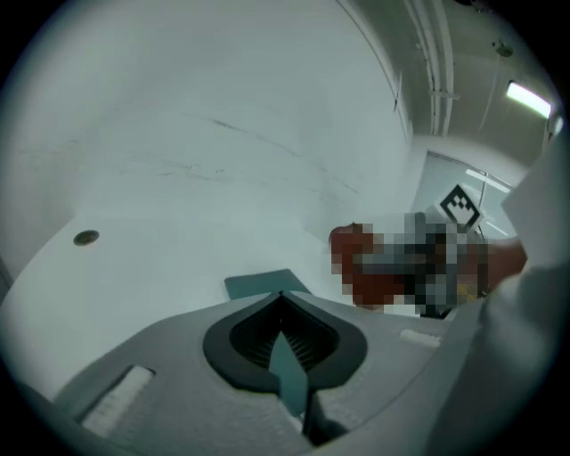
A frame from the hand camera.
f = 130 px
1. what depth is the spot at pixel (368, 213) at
Around 120.4 centimeters.
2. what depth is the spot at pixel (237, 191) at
Around 42.0 centimeters.
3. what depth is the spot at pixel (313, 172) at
Around 57.9 centimeters.
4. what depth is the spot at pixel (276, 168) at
Around 46.9 centimeters.
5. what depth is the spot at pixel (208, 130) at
Around 29.6 centimeters.
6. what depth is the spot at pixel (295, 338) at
Around 8.1 centimeters.
